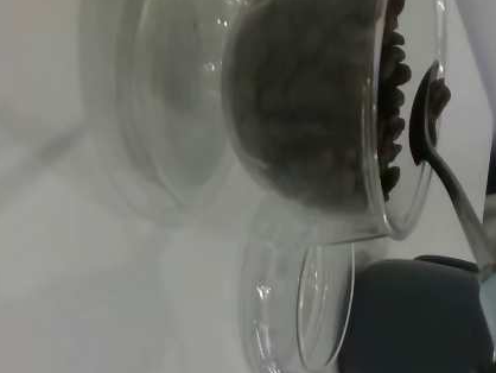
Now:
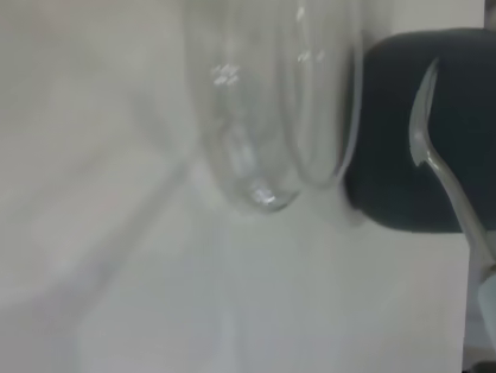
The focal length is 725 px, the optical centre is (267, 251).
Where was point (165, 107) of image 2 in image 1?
[223, 312]
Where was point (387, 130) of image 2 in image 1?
[370, 336]
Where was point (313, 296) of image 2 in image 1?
out of view
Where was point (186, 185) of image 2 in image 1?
[227, 362]
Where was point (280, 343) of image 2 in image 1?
out of view
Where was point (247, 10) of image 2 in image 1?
[281, 251]
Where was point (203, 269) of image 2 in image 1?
out of view
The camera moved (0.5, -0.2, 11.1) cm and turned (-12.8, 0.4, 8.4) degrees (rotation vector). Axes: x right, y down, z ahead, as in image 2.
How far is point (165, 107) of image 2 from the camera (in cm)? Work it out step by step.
In image 1: (223, 312)
Lens distortion: small
With the camera's turn undone = (223, 312) rotated by (12.8, -0.4, -8.4) degrees = (215, 156)
Shift in x = 215 - 165 = 50 px
Pixels from centre = 215 - 267 = -52 px
Depth = (focal length * move right - pixels from centre * move ahead) / shift = (725 * 0.5 - (-52) * 11.1) / 50 = (362.5 - (-577.2)) / 50 = 939.7 / 50 = 18.8 cm
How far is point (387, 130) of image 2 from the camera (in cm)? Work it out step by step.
In image 1: (370, 336)
Lens distortion: small
With the camera's turn undone = (370, 336) rotated by (12.8, -0.4, -8.4) degrees = (364, 158)
Shift in y = 158 - 130 = 28 px
Pixels from centre = 158 - 251 = -93 px
Depth = (focal length * move down - pixels from centre * move ahead) / shift = (725 * (-0.2) - (-93) * 11.1) / 28 = (-145 - (-1032.3)) / 28 = 887.3 / 28 = 31.7 cm
